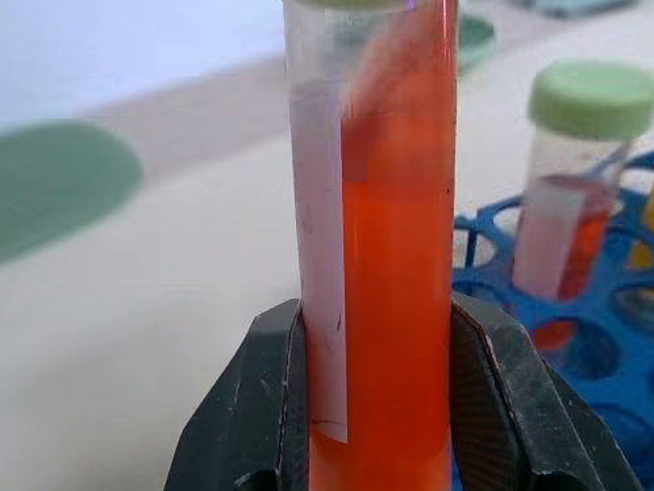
> How far does the camera sit from the spot at [142, 140]? In mm, please. Reply in plain English.
The photo places the spot at [142, 140] at a depth of 441 mm.
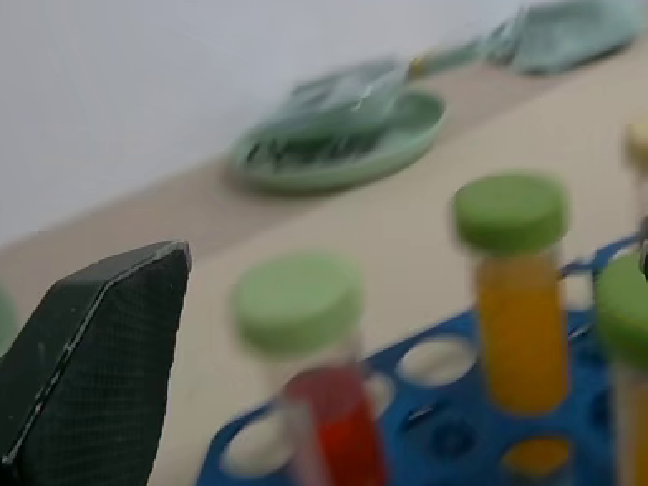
> How far does the camera sit from the spot at [408, 77]? In mm, please. Reply in plain English.
The photo places the spot at [408, 77] at a depth of 559 mm.
